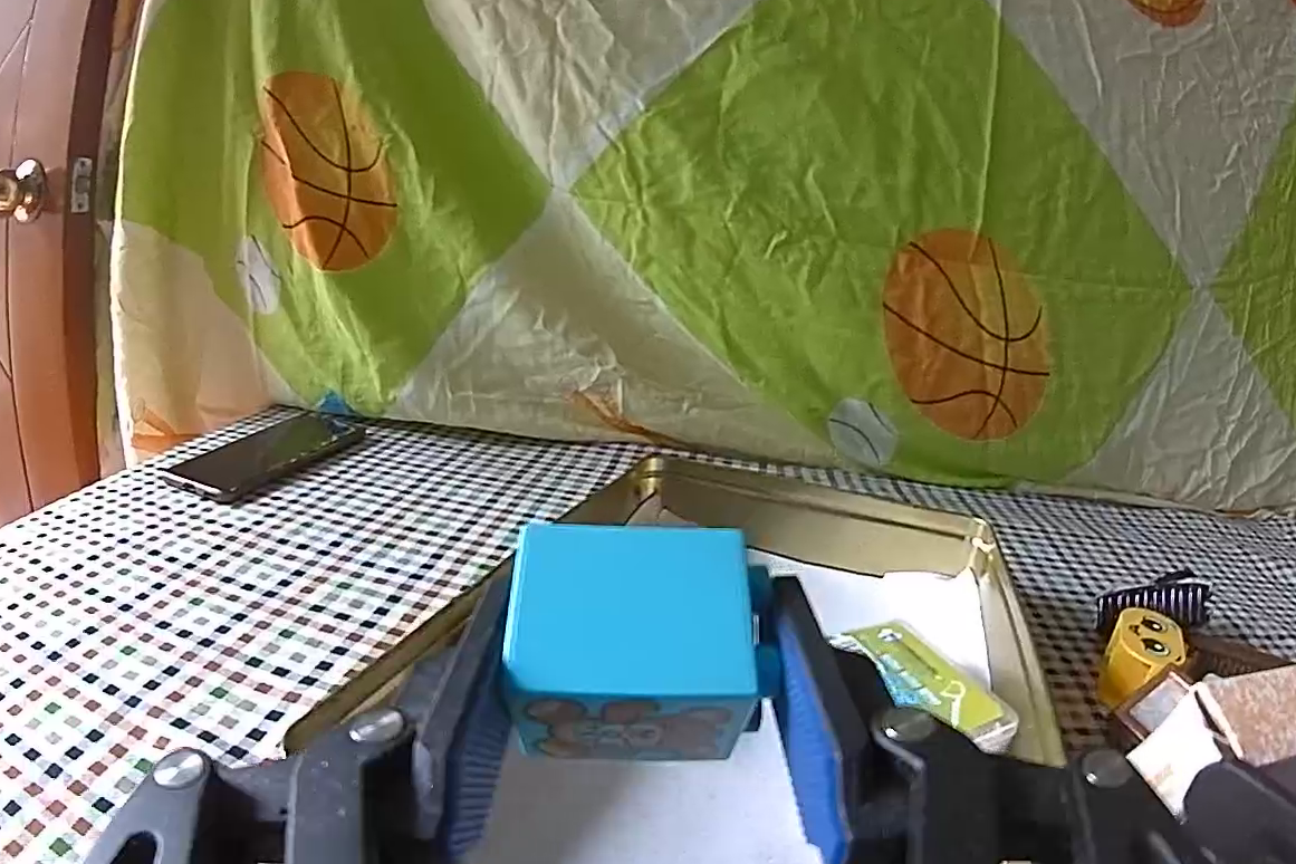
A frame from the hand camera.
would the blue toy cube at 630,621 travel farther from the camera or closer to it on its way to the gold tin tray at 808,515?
farther
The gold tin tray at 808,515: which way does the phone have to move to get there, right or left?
right
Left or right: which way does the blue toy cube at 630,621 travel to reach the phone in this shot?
left
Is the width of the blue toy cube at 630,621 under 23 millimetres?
no
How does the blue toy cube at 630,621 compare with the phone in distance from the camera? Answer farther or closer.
closer
